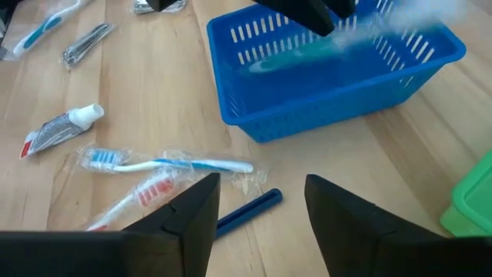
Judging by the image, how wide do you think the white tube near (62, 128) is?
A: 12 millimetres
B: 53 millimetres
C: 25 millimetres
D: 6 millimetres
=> C
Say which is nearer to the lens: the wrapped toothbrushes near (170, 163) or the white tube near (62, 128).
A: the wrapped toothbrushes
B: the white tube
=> A
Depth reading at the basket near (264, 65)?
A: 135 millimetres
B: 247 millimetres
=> B
